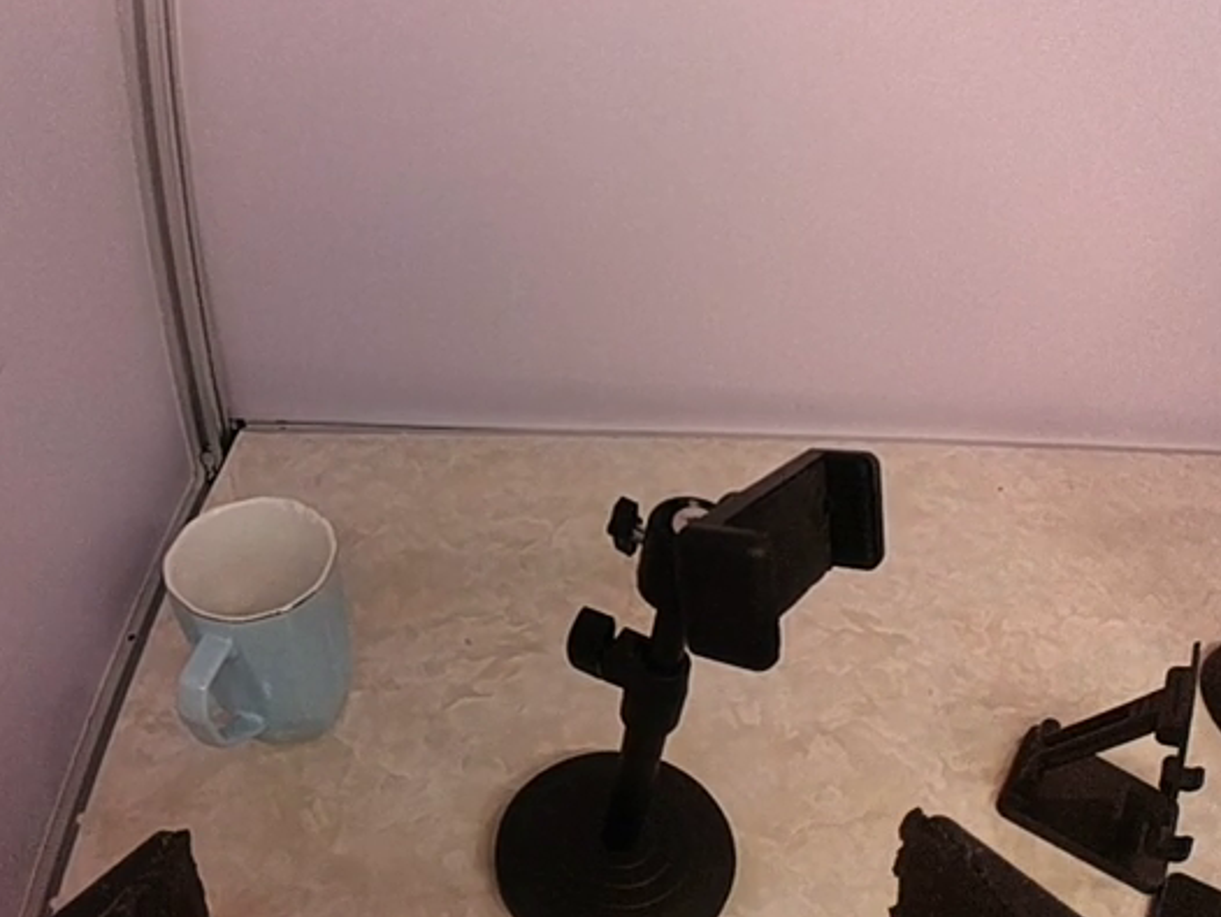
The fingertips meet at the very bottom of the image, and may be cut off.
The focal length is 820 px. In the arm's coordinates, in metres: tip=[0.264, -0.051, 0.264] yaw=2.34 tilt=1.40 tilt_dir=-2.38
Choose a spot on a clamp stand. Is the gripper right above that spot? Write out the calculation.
Clamp stand: at (660, 706)
Going straight down, the gripper lands: below the picture
Gap right in the picture ≈ 0.047 m
Gap up in the picture ≈ 0.128 m
Picture right, in the arm's axes = (cos(yaw), sin(yaw)) = (cos(2.34), sin(2.34)) = (-0.696, 0.718)
Picture up, in the arm's axes = (-sin(yaw), cos(yaw)) = (-0.718, -0.696)
Move = gap right × picture right + gap up × picture up = 0.047 × (-0.696, 0.718) + 0.128 × (-0.718, -0.696) = (-0.125, -0.055) m
Goal = tip + move = (0.264, -0.051) + (-0.125, -0.055) = (0.139, -0.106) m
Distance to move = √((-0.125)² + (-0.055)²) = 0.137 m
Lined up (within 0.02 m)? 0.137 ≥ 0.02, so no
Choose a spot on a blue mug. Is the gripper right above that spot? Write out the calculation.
Blue mug: at (256, 621)
Going straight down, the gripper lands: below the picture
Gap right in the picture ≈ -0.112 m
Gap up in the picture ≈ 0.182 m
Picture right, in the arm's axes = (cos(yaw), sin(yaw)) = (cos(2.34), sin(2.34)) = (-0.696, 0.718)
Picture up, in the arm's axes = (-sin(yaw), cos(yaw)) = (-0.718, -0.696)
Move = gap right × picture right + gap up × picture up = -0.112 × (-0.696, 0.718) + 0.182 × (-0.718, -0.696) = (-0.053, -0.207) m
Goal = tip + move = (0.264, -0.051) + (-0.053, -0.207) = (0.211, -0.258) m
Distance to move = √((-0.053)² + (-0.207)²) = 0.214 m
Lined up (within 0.02 m)? 0.214 ≥ 0.02, so no
